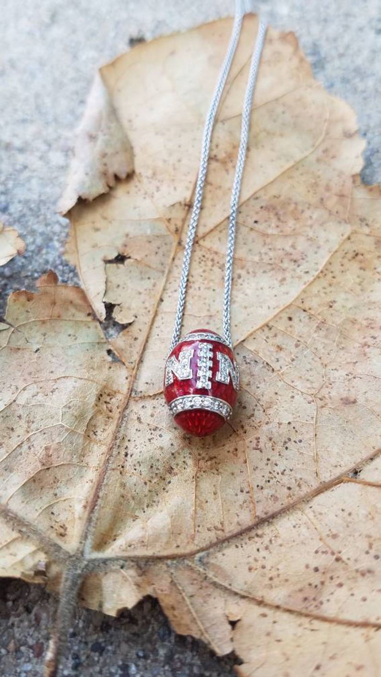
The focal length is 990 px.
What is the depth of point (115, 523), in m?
0.167
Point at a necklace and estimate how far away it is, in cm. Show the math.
Pixel: (205, 348)
Edges: (195, 433), (239, 0)
Apparent size = sqrt((239 - 195)^2 + (433 - 0)^2) = 435 px
Physical size ≈ 8.0 cm
Depth = focal length * physical size / apparent size = 990 * 8.0 / 435 = 18.2 cm
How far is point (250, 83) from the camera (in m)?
0.213
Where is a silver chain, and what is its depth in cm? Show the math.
Pixel: (237, 173)
Edges: (169, 349), (240, 0)
Apparent size = sqrt((240 - 169)^2 + (349 - 0)^2) = 356 px
Physical size ≈ 7.5 cm
Depth = focal length * physical size / apparent size = 990 * 7.5 / 356 = 20.9 cm
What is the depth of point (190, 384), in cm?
18.0
